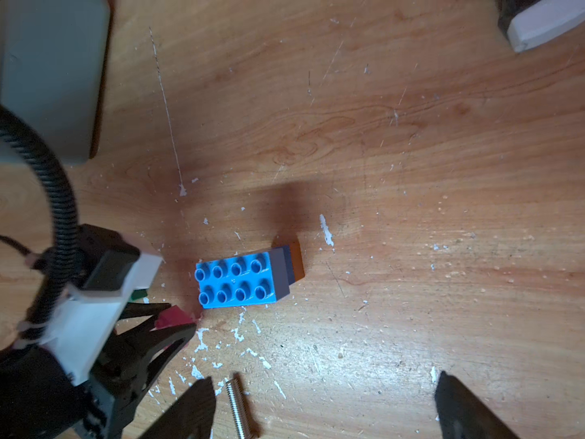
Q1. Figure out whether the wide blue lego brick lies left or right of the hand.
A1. left

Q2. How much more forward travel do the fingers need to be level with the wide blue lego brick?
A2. 8.8 cm

